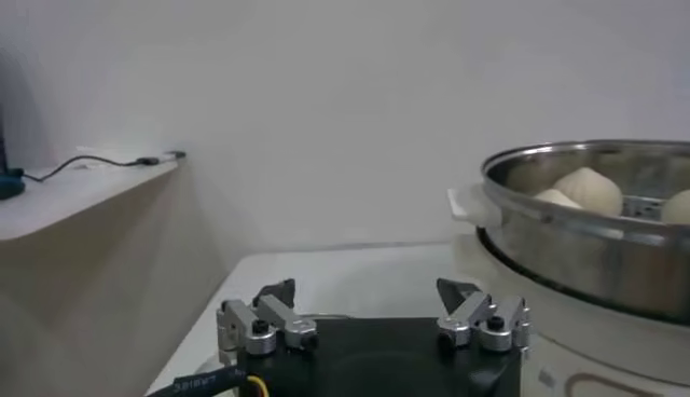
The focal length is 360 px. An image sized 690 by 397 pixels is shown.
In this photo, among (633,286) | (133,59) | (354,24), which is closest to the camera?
(633,286)

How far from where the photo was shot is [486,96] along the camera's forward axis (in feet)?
1.98

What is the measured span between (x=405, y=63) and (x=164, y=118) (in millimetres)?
456

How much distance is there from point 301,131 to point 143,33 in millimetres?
322

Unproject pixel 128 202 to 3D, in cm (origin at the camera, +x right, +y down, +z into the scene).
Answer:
(-45.2, 0.1, 72.3)

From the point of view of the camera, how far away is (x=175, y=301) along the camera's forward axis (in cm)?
79.1

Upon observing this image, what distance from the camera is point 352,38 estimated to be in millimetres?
595

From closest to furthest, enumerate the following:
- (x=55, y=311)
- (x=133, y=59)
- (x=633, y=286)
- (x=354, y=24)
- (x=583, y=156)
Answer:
(x=633, y=286), (x=583, y=156), (x=354, y=24), (x=133, y=59), (x=55, y=311)

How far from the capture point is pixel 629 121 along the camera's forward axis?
601 mm

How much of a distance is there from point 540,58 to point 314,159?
1.380 ft

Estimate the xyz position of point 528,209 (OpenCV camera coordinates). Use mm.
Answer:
(147, 6, 288)

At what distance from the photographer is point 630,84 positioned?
1.905ft

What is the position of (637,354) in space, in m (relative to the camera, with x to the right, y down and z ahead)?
(0.212, 0.112, 0.257)

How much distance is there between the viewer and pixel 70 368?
87.9cm

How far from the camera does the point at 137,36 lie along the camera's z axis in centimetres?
62.1

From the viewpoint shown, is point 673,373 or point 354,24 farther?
point 354,24

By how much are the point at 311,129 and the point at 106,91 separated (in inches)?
15.46

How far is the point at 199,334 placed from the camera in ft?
1.65

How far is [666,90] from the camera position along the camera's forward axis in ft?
1.91

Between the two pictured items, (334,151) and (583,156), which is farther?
(334,151)

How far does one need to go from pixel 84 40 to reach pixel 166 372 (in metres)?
0.59

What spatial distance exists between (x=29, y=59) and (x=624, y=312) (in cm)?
94.4

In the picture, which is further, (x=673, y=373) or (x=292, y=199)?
(x=292, y=199)
